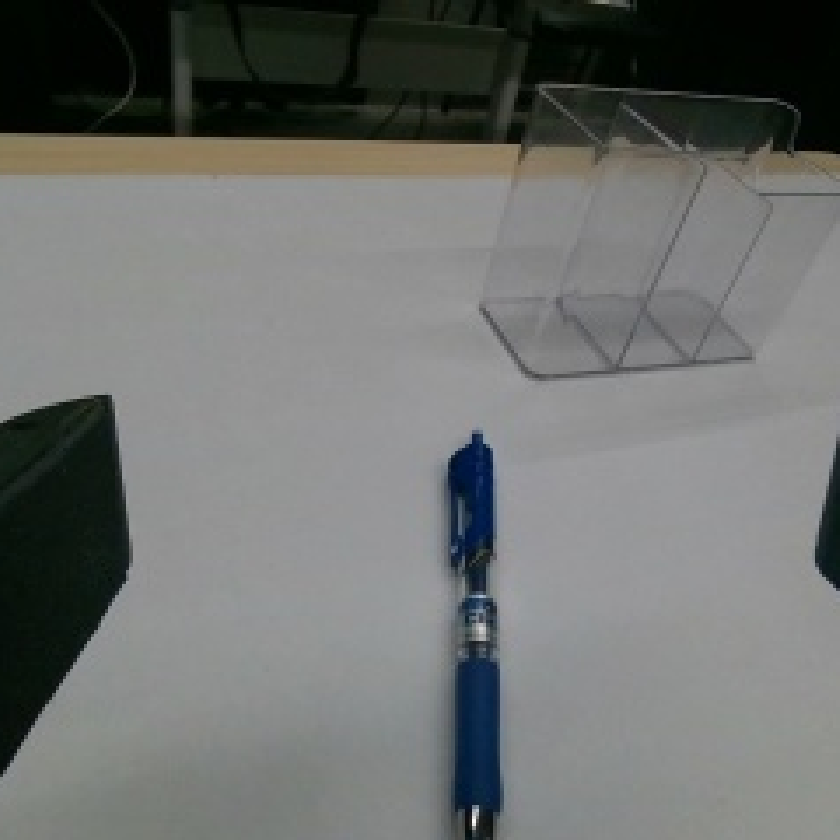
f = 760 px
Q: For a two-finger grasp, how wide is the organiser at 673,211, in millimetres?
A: ~131 mm.
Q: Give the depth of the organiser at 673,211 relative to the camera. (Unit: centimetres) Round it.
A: ~28 cm.
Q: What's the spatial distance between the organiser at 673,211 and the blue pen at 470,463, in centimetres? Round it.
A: ~12 cm.
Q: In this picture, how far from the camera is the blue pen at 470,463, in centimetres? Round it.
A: ~26 cm.
